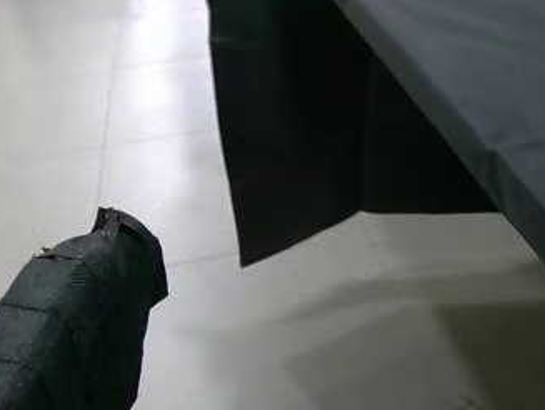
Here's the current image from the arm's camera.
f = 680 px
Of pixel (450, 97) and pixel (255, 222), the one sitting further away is pixel (255, 222).
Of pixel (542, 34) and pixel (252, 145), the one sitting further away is pixel (252, 145).
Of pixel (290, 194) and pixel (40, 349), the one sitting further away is pixel (290, 194).
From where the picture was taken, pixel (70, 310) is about 0.079 metres away.
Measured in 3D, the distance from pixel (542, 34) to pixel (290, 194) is 0.594 metres.
